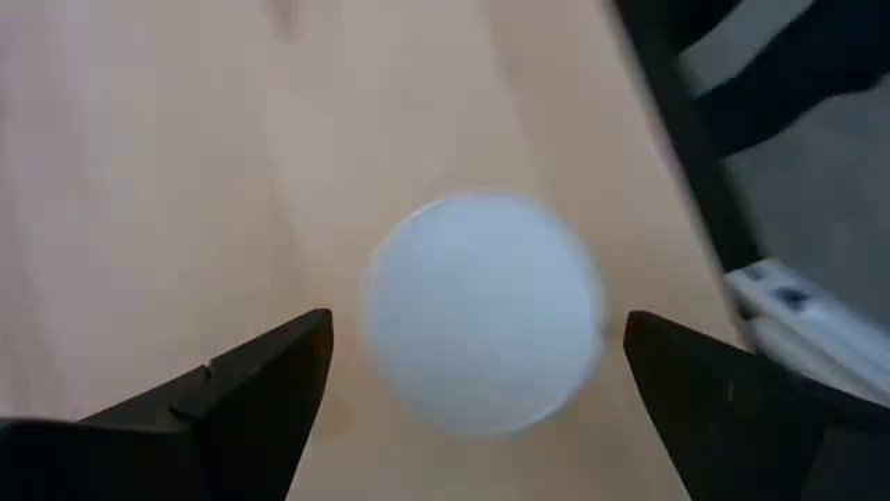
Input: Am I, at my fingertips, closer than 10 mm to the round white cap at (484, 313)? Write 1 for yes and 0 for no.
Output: 0
